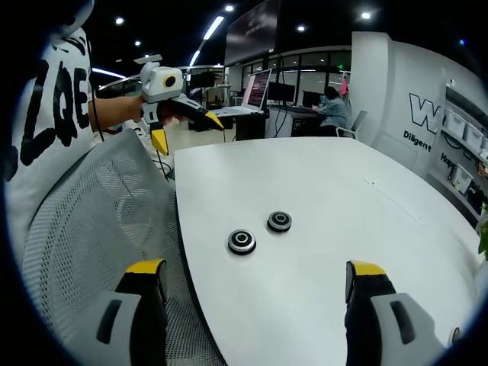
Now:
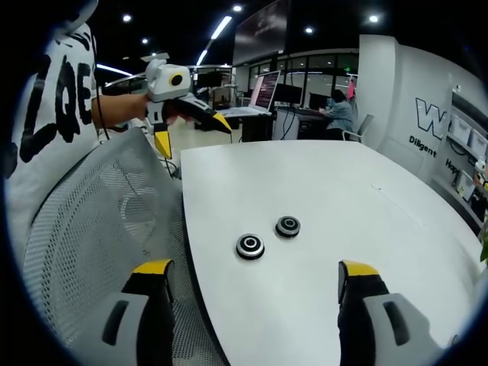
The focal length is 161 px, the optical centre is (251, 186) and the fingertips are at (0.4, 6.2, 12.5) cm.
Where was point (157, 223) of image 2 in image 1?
[153, 224]
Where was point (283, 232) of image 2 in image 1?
[274, 227]
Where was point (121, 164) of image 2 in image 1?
[116, 165]
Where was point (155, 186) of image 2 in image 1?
[150, 188]
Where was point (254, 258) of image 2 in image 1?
[245, 253]
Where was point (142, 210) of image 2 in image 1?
[138, 211]
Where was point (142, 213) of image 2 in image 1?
[137, 214]
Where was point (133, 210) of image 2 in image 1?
[128, 211]
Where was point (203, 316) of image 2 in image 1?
[198, 315]
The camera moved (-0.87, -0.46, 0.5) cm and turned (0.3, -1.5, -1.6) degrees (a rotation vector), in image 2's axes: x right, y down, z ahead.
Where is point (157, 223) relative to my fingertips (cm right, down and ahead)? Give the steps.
Match in image 1: (153, 224)
Lens distortion: too large to triangulate
Depth by eye ≈ 23.8 cm
Right of the camera ≈ -16.1 cm
Down from the camera ≈ 6.4 cm
Offset = (right, down, depth) - fingertips = (-16.1, 6.4, 23.8) - (0.4, 6.2, 12.5) = (-16.5, 0.2, 11.3) cm
Between the fingers? no
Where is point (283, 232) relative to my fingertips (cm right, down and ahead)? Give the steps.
Match in image 1: (274, 227)
Lens distortion: small
With the camera's turn undone = (274, 227) rotated by (-0.3, 1.5, 1.6) degrees = (277, 229)
Shift in x = 277 - 283 = -6 px, too small to triangulate
Depth by eye ≈ 26.0 cm
Right of the camera ≈ 5.4 cm
Down from the camera ≈ 7.7 cm
Offset = (right, down, depth) - fingertips = (5.4, 7.7, 26.0) - (0.4, 6.2, 12.5) = (5.0, 1.5, 13.5) cm
Between the fingers? no
